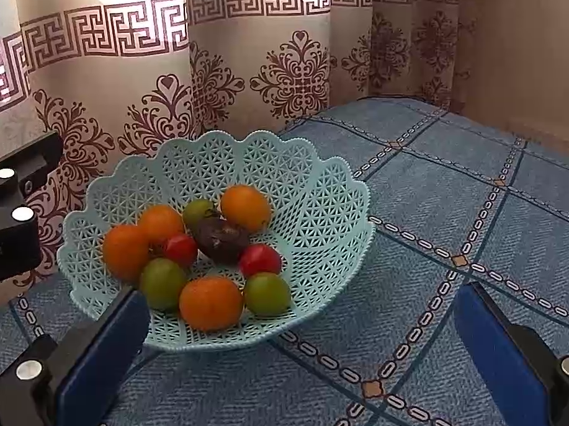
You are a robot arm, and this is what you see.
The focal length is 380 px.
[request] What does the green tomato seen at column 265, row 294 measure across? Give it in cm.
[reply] 2.9
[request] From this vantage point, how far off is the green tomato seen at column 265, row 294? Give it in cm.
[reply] 22.5
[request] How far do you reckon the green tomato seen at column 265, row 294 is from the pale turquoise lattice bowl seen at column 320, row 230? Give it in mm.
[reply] 80
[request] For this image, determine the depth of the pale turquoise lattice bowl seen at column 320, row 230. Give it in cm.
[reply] 29.0
